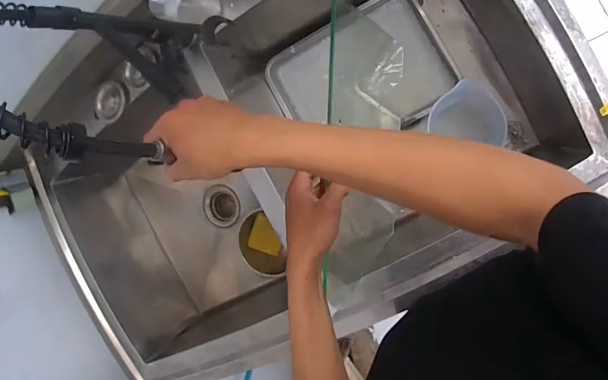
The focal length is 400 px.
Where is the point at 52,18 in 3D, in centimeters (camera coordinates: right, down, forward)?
(-30.5, -19.7, 37.1)

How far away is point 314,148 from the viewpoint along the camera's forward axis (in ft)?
1.022

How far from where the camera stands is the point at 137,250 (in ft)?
3.389

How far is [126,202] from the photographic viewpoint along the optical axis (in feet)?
3.544

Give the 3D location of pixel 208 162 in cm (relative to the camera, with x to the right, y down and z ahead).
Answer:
(-8.3, -2.4, 33.9)

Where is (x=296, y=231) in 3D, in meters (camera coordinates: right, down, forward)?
(-0.008, 0.046, 0.442)

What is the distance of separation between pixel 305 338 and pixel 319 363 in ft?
0.108

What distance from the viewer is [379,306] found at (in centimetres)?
70.1

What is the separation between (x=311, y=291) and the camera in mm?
437

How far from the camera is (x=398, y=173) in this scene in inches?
11.31

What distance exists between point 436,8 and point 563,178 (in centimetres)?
73.1

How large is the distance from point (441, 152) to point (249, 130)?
15.2 centimetres

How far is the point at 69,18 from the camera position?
15.62 inches

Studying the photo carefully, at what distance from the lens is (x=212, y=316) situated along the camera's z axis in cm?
111.0

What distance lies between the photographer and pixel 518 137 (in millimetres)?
830
